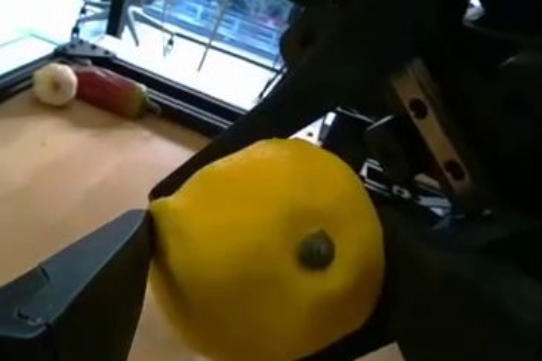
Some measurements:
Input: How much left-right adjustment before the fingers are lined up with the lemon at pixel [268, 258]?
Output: Approximately 0.2 centimeters to the right.
